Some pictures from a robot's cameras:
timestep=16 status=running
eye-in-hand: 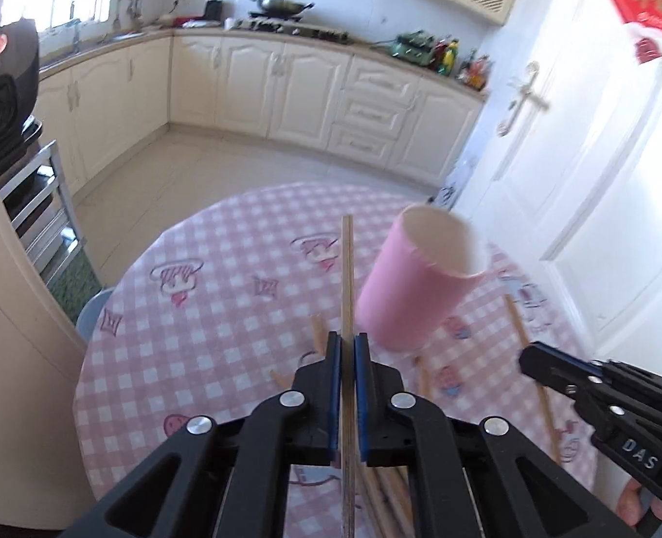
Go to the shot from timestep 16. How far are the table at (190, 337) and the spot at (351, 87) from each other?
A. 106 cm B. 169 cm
B. 169 cm

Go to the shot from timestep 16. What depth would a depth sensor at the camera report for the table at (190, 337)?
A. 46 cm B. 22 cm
B. 22 cm

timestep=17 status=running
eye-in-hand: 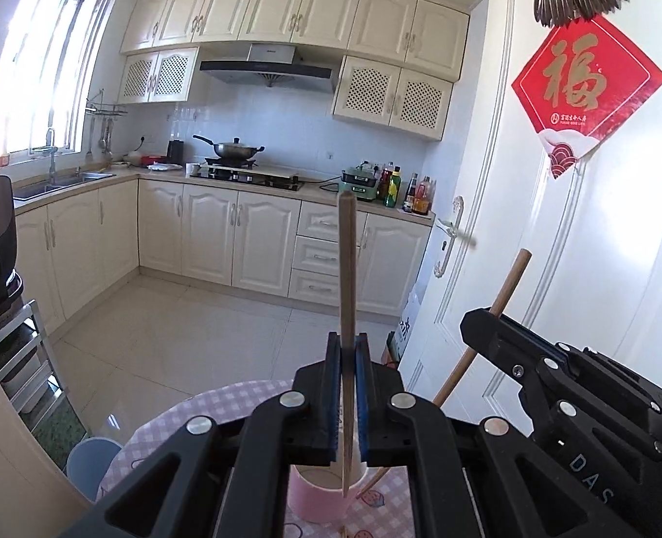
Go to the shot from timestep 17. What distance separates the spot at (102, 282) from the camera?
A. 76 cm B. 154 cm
B. 154 cm

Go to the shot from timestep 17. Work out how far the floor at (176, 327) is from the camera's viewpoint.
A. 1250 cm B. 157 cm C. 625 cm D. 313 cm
B. 157 cm

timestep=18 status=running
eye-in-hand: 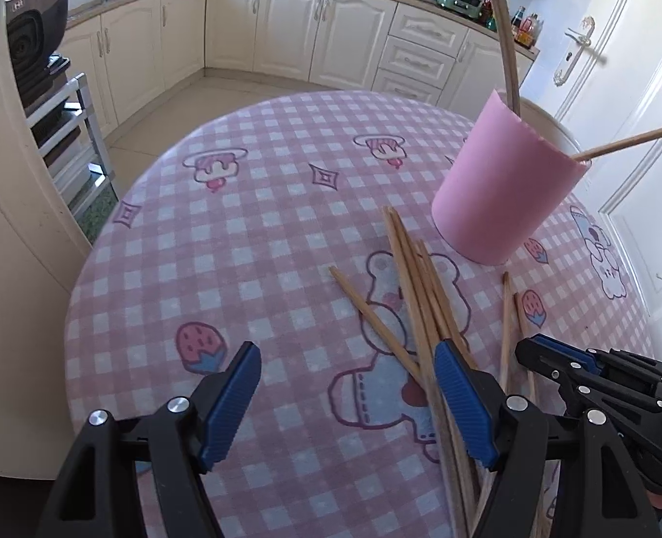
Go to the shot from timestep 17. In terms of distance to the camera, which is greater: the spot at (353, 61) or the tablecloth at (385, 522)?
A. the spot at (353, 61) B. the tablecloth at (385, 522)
A. the spot at (353, 61)

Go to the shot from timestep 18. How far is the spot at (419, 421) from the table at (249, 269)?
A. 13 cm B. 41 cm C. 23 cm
A. 13 cm

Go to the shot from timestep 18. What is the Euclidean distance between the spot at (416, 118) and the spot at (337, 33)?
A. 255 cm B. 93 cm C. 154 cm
C. 154 cm

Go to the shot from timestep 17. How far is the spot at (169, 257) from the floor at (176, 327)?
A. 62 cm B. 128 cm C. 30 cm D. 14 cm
A. 62 cm

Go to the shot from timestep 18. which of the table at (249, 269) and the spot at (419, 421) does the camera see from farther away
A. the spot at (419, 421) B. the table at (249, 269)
B. the table at (249, 269)

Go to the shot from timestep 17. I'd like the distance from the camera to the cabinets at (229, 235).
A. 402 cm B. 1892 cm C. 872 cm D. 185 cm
D. 185 cm

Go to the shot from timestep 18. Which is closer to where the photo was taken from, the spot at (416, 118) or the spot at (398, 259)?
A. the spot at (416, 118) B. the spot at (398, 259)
B. the spot at (398, 259)

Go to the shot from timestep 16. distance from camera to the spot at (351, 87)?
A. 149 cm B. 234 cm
A. 149 cm

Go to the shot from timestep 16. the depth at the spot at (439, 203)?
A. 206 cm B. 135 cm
B. 135 cm

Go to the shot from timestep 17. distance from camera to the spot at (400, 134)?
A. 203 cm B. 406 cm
A. 203 cm

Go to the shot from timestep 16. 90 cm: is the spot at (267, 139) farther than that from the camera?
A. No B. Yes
B. Yes

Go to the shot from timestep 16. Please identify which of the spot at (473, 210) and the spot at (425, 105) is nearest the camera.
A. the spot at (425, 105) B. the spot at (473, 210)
B. the spot at (473, 210)

